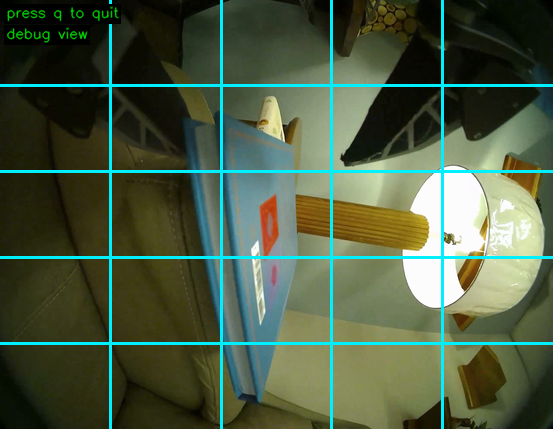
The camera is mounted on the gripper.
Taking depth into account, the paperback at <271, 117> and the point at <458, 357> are 1.702 m apart.
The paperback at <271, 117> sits 0.227 m from the camera.
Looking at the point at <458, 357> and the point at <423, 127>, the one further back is the point at <458, 357>.
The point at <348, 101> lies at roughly 0.820 m from the camera.
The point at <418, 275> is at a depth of 0.755 m.
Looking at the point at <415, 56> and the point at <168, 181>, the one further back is the point at <168, 181>.
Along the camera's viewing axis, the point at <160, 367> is 0.231 m out.
